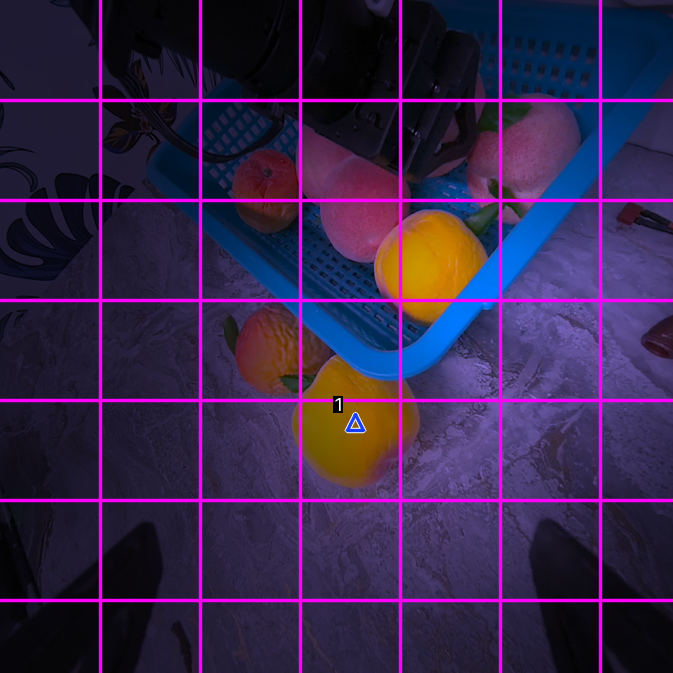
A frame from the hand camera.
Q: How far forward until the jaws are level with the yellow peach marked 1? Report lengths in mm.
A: Approx. 110 millimetres
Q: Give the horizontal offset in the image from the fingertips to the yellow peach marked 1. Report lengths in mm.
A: Right: 2 millimetres
